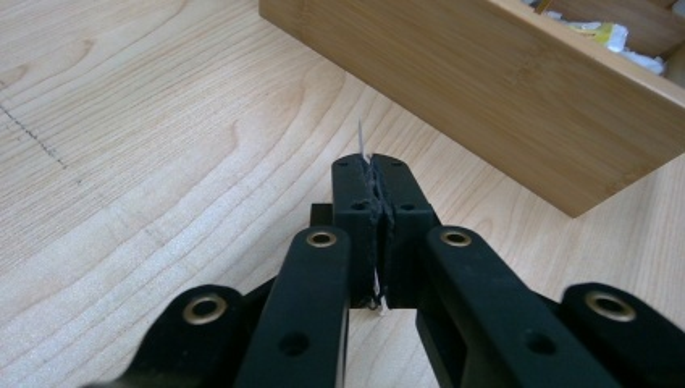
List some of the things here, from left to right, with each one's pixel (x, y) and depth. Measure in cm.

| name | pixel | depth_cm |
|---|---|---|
| wooden box | [569, 118] | 15.8 |
| yellow and white packet | [614, 36] | 16.6 |

